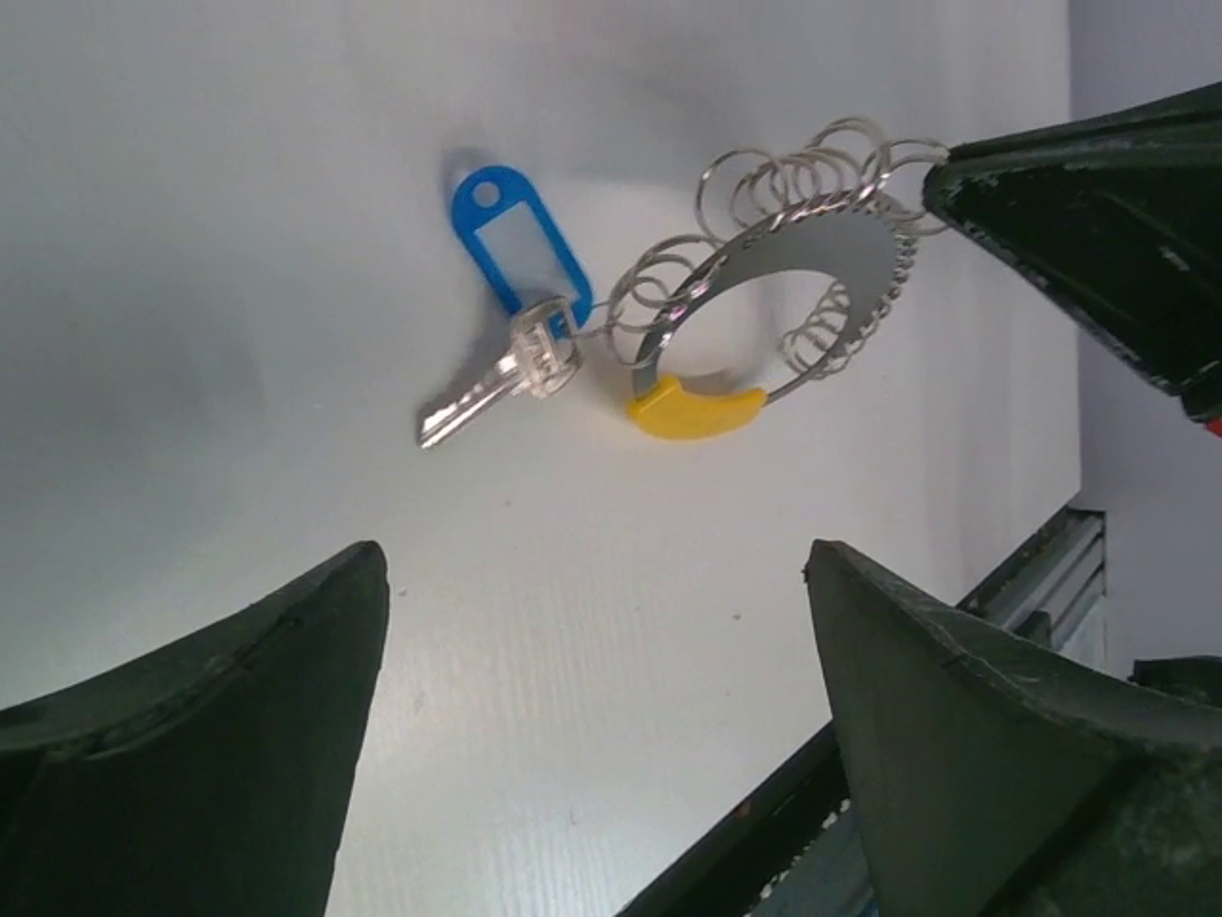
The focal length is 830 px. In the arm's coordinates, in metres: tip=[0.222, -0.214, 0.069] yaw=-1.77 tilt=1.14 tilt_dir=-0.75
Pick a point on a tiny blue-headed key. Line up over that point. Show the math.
Tiny blue-headed key: at (503, 220)
Where the gripper would land: (396, 541)
Offset right in the image ~ 0.031 m
Offset up in the image ~ 0.081 m
Image right, in the arm's axes = (cos(yaw), sin(yaw)) = (cos(-1.77), sin(-1.77)) = (-0.198, -0.980)
Image up, in the arm's axes = (-sin(yaw), cos(yaw)) = (0.980, -0.198)
Move = offset right * image right + offset up * image up = 0.031 * (-0.198, -0.980) + 0.081 * (0.980, -0.198) = (0.073, -0.046) m
Target = tip + move = (0.222, -0.214) + (0.073, -0.046) = (0.295, -0.260) m
Distance to move = sqrt(0.073**2 + (-0.046)**2) = 0.086 m
Already lined up (within 0.02 m)? 0.086 >= 0.02, so no
